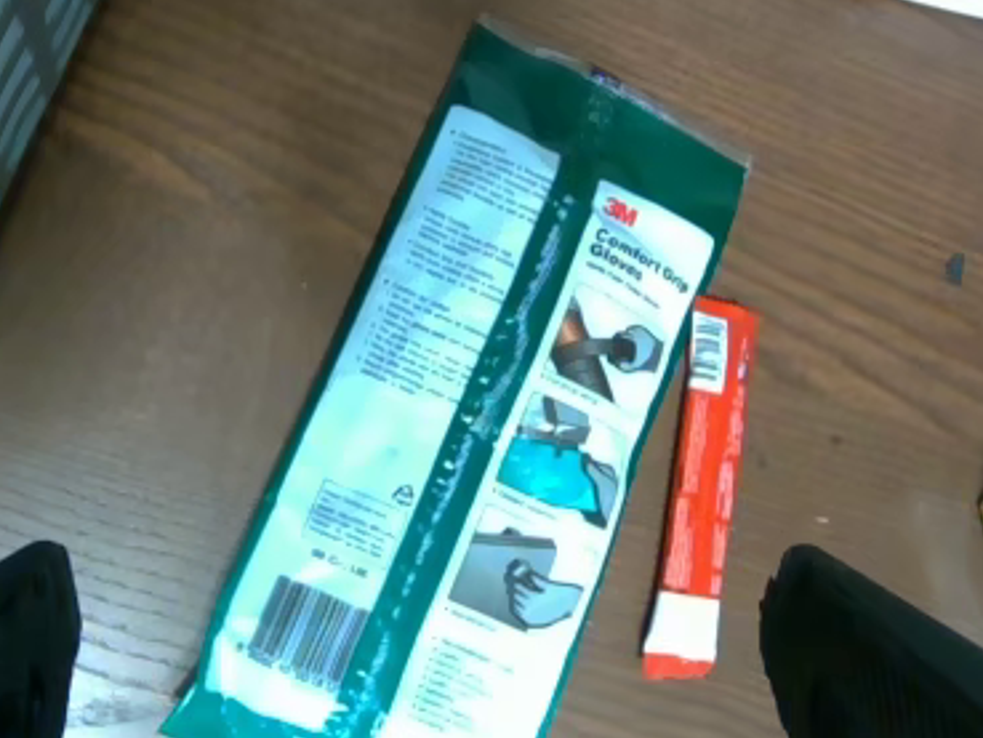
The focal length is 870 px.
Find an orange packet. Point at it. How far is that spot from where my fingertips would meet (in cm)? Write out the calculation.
Where the fingertips would meet: at (405, 592), depth ≈ 9.5 cm
Orange packet: at (723, 323), depth ≈ 37.3 cm
Ahead = object depth − fingertip depth = 37.3 − 9.5 = 27.8 cm
Right of the fingertips ≈ 13.4 cm
Down from the fingertips ≈ -1.8 cm
Straight-line distance = √(ahead² + right² + down²) = √(27.8² + 13.4² + (-1.8)²) = 30.9 cm
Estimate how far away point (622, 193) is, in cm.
36.6
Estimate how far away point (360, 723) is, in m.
0.313
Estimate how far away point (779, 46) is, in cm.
40.2
